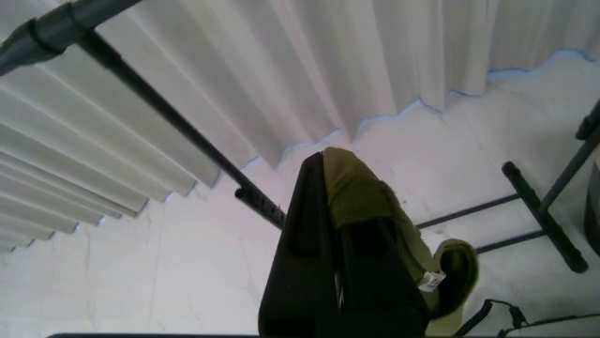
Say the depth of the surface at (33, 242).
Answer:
2.03 m or so.
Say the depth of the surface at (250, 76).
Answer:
1.19 m or so.
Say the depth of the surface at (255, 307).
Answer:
1.25 m or so.
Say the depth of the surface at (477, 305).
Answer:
0.98 m or so.
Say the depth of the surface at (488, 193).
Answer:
1.13 m or so.
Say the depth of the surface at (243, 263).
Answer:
1.38 m or so.
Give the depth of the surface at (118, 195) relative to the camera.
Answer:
About 1.65 m from the camera.
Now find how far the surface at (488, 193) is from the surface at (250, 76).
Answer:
Best guess: 1.01 m.
